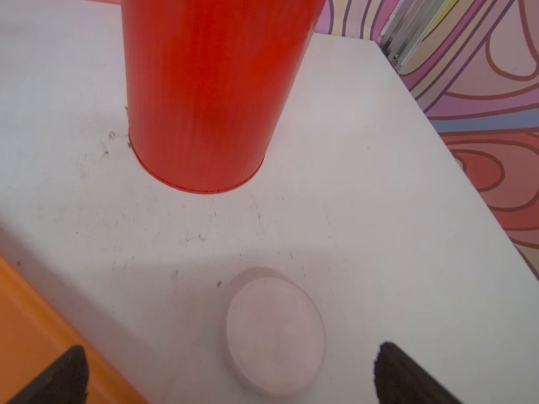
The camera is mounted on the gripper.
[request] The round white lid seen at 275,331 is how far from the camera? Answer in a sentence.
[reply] The z-distance from the camera to the round white lid seen at 275,331 is 156 millimetres.
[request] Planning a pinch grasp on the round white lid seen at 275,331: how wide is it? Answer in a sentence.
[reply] The round white lid seen at 275,331 has a width of 55 millimetres.
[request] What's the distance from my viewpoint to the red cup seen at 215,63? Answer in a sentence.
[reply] Seen from the camera, the red cup seen at 215,63 lies at a depth of 133 millimetres.
